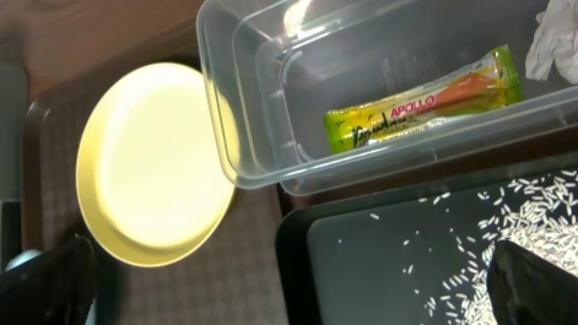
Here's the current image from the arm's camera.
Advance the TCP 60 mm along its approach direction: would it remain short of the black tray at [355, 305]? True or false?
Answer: true
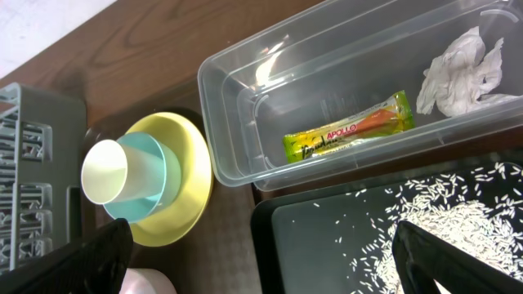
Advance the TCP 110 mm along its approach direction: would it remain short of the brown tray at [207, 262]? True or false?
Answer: true
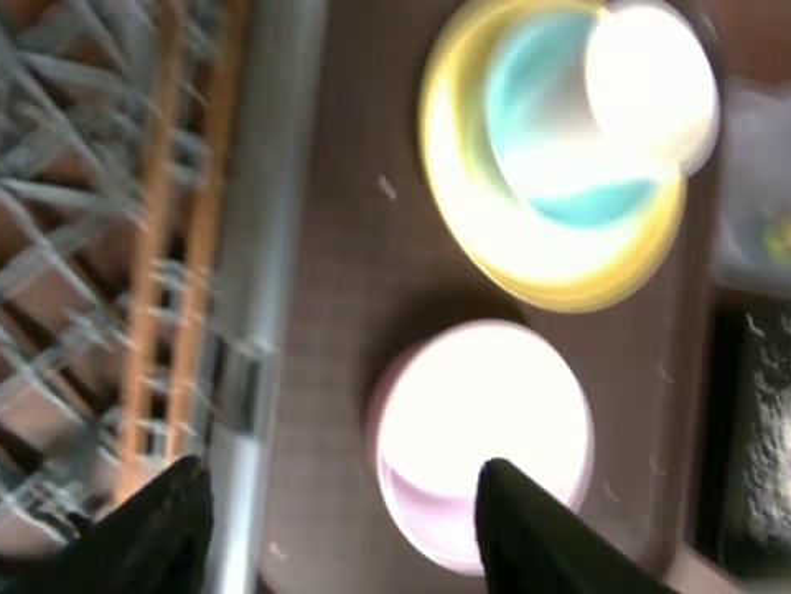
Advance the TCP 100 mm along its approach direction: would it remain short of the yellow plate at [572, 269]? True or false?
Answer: true
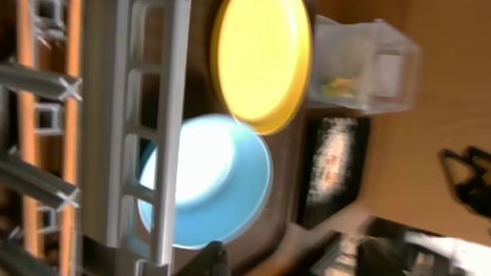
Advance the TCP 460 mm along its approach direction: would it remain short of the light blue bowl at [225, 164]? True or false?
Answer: false
